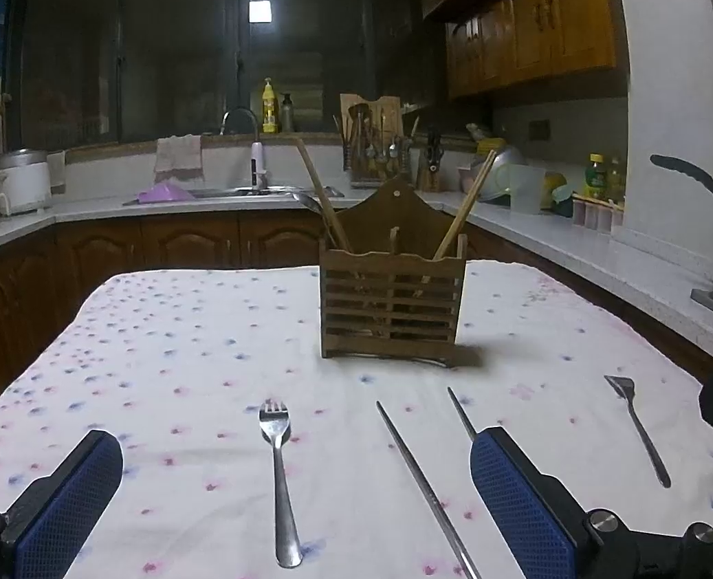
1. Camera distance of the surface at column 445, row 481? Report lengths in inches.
10.8 inches
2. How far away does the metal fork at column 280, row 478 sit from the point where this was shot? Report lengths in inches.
10.4 inches
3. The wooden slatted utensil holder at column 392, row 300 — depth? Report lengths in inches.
16.6 inches
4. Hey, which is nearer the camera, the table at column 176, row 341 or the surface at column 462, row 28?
the table at column 176, row 341
